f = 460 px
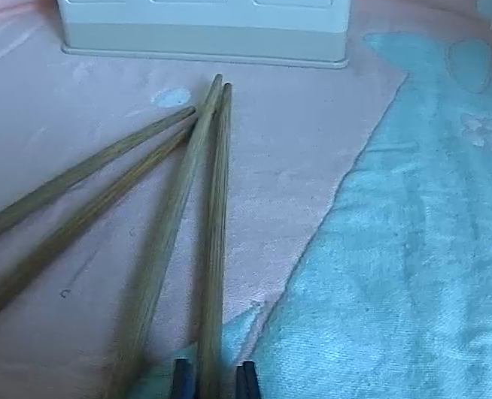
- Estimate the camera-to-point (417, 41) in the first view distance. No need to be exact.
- 319 mm
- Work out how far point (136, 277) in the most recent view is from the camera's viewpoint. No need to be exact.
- 153 mm
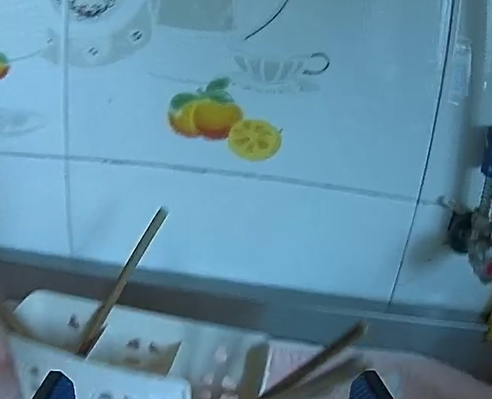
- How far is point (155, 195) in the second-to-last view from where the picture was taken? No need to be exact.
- 183 mm
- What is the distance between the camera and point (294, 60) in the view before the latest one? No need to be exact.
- 272 mm
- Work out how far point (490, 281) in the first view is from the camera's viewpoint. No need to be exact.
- 152 mm
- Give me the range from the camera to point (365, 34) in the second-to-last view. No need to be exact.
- 319 mm
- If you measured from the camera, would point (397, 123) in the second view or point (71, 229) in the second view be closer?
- point (397, 123) in the second view
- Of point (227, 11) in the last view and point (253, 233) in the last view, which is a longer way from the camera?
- point (253, 233) in the last view
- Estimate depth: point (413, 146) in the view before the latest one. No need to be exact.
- 214 mm
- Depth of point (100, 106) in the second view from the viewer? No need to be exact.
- 399 mm
